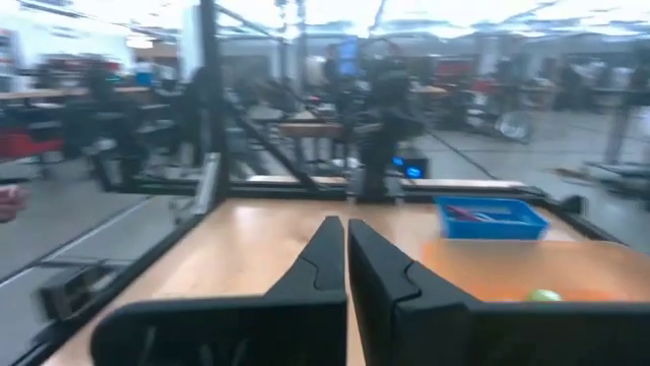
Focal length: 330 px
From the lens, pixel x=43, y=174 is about 3.2 metres away.
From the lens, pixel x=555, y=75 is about 3.8 metres away.
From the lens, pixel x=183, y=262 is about 0.5 metres away.
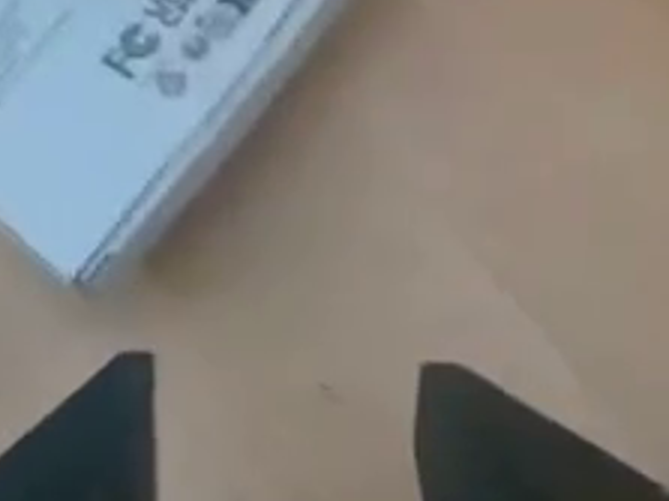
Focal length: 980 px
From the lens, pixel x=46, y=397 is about 0.2 metres away.
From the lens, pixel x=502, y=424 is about 0.1 metres away.
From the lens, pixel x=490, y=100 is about 0.2 metres away.
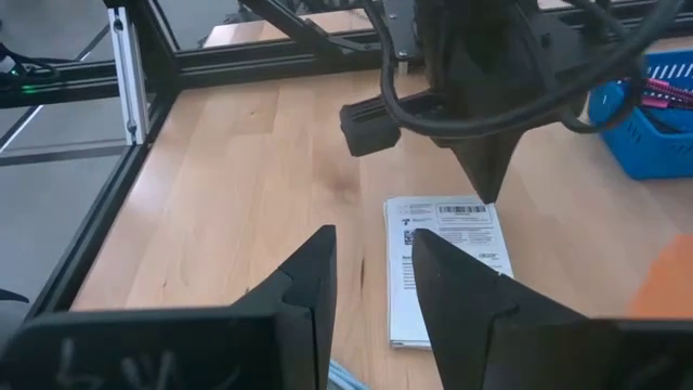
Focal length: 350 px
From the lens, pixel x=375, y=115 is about 0.2 metres away.
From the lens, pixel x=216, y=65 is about 0.5 metres away.
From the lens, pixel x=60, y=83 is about 0.5 metres away.
